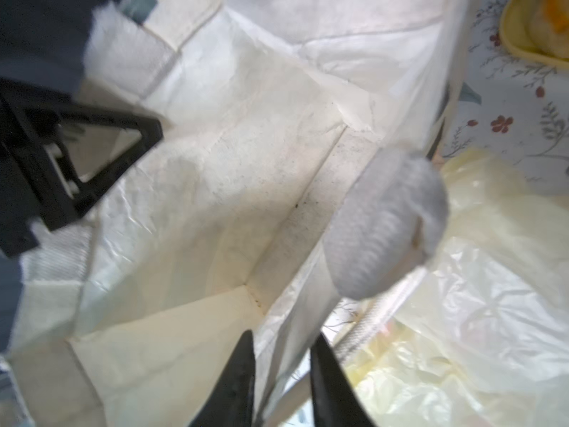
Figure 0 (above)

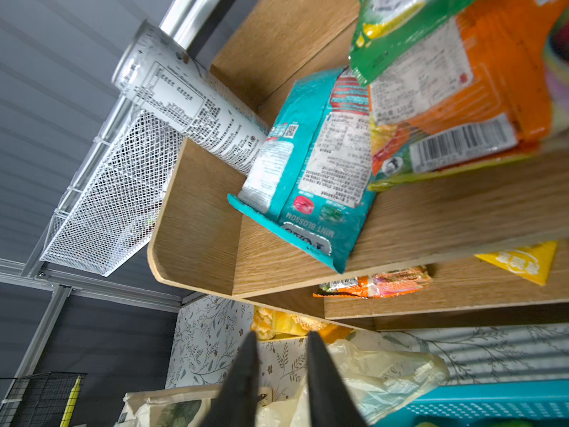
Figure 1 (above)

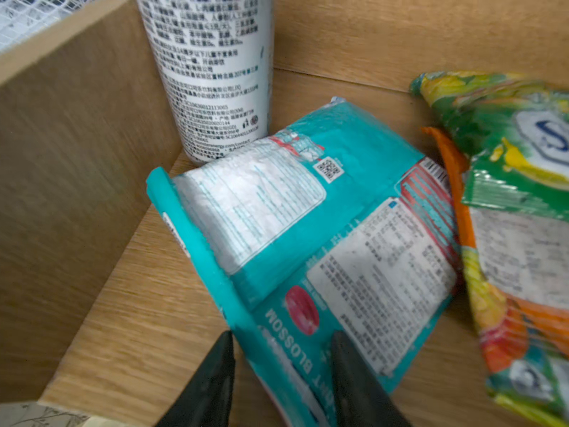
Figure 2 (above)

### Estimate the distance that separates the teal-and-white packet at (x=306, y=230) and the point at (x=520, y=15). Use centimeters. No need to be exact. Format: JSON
{"estimate_cm": 22}

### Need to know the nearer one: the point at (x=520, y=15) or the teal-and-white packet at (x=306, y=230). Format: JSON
{"estimate": "teal-and-white packet at (x=306, y=230)"}

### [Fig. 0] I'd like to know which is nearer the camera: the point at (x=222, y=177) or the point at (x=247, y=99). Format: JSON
{"estimate": "point at (x=247, y=99)"}

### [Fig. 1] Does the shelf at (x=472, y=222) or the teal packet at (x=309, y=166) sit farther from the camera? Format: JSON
{"estimate": "teal packet"}

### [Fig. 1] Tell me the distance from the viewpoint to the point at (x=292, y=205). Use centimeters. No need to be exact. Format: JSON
{"estimate_cm": 17}

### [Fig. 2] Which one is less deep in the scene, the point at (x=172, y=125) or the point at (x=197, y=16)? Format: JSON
{"estimate": "point at (x=197, y=16)"}

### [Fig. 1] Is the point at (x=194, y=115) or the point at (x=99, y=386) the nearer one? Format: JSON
{"estimate": "point at (x=194, y=115)"}

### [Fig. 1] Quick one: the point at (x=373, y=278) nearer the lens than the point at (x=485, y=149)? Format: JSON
{"estimate": false}

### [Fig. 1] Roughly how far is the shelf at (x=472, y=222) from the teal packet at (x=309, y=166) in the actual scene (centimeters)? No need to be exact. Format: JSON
{"estimate_cm": 10}

